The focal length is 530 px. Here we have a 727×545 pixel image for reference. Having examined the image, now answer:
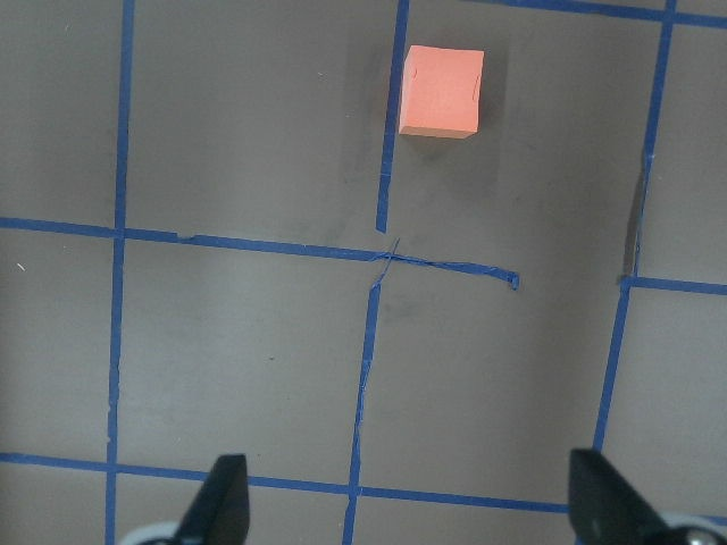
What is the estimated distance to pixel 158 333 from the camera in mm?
516

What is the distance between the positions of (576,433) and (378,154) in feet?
1.102

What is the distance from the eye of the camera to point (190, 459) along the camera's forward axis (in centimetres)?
53.7

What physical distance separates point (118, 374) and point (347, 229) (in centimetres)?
26.9

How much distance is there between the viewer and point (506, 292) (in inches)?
19.90

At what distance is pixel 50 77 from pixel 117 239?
0.156m

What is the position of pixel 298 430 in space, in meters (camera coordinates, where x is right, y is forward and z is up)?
(-0.068, 0.529, -0.159)

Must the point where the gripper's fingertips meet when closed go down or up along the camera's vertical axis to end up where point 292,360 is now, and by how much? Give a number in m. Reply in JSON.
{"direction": "down", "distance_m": 0.029}

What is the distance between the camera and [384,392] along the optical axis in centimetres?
52.2

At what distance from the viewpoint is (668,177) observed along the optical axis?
488mm

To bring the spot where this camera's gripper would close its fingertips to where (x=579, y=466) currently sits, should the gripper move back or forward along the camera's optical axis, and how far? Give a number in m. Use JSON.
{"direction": "back", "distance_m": 0.023}

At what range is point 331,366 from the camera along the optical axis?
518 millimetres

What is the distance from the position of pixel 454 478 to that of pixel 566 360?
0.163m

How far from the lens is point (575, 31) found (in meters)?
0.470

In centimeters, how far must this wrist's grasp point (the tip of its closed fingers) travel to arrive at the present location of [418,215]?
35.5

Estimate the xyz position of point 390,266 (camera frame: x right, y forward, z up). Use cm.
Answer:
(2.3, 50.3, 0.6)

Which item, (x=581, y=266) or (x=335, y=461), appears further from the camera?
(x=335, y=461)

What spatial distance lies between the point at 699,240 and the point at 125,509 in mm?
630

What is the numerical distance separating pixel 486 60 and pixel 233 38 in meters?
0.228

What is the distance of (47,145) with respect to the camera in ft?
1.597

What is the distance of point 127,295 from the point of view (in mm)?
510

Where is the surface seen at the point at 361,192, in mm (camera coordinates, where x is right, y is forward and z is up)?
(-4, 492, 75)

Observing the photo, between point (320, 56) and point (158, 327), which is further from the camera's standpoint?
point (158, 327)

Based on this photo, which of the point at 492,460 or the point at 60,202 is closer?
the point at 60,202

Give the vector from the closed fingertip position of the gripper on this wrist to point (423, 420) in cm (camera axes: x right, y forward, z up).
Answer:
(4.5, 36.6, -9.0)
